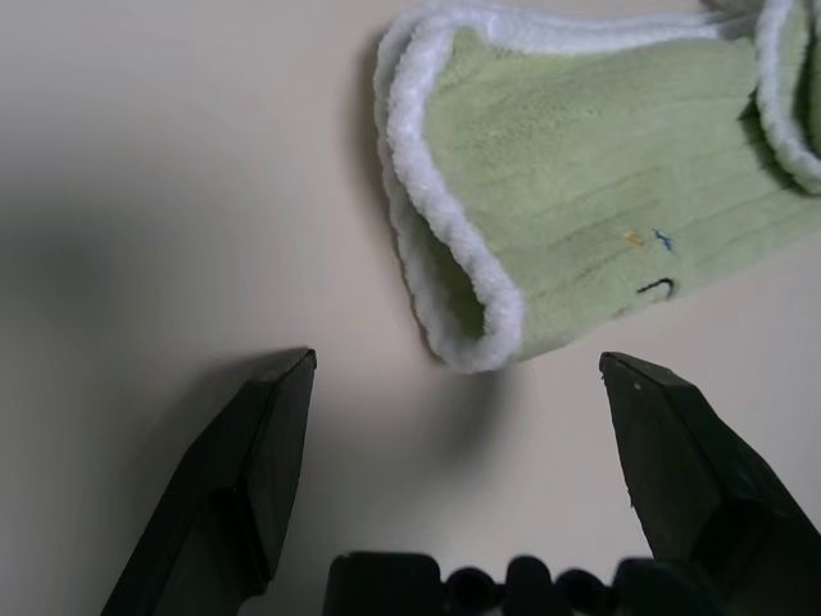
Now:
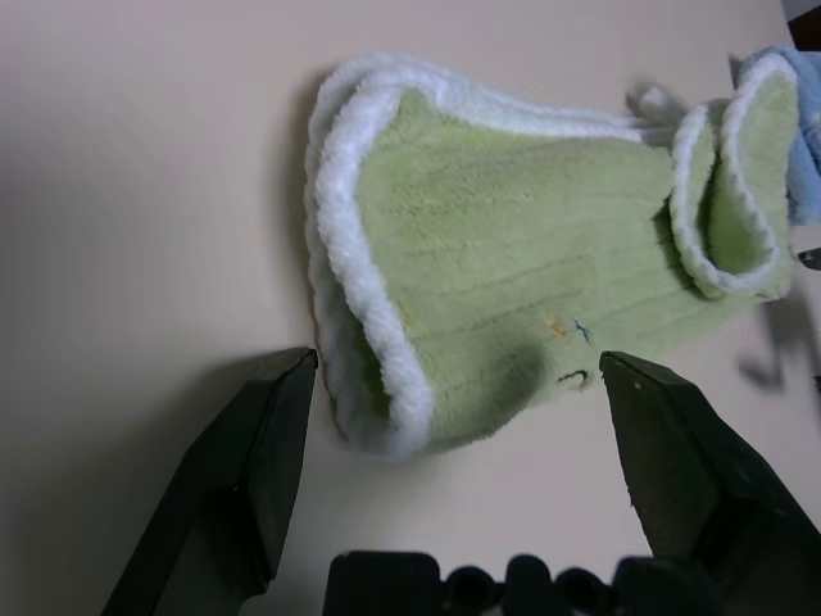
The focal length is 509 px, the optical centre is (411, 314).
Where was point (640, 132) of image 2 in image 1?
[716, 27]
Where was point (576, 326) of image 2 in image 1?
[656, 236]
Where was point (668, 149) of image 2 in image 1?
[751, 38]
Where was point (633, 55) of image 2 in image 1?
out of view
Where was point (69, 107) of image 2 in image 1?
[178, 102]
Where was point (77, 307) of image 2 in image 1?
[210, 265]
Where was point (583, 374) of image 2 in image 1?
[668, 282]
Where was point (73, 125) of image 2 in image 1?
[183, 116]
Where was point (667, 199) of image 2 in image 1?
[753, 94]
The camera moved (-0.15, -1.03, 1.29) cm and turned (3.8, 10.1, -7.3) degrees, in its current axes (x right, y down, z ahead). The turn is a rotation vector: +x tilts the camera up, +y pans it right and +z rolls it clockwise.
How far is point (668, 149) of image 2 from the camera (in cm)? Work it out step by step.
Same point in image 1: (751, 38)
Lens distortion: small
With the camera's turn undone = (751, 38) rotated by (-3.8, -10.1, 7.3) degrees = (652, 138)
Shift in x = 652 - 668 = -16 px
Pixels from centre = 652 - 411 = 241 px
Depth = (focal length * move right - pixels from centre * move ahead) / shift = (509 * (-0.15) - 241 * 1.29) / (-16) = (-76.35 - 310.89) / (-16) = -387.24 / (-16) = 24.2 cm
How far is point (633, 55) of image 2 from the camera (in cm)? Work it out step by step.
Same point in image 1: out of view, so can't triangulate
Depth ~ 30.2 cm
